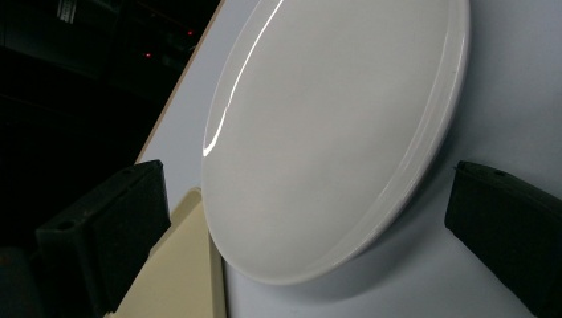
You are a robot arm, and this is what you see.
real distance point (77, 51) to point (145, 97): 15.1 in
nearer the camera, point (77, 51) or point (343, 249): point (343, 249)
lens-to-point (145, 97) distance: 56.5 in
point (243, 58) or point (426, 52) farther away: point (243, 58)
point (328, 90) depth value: 6.2 in
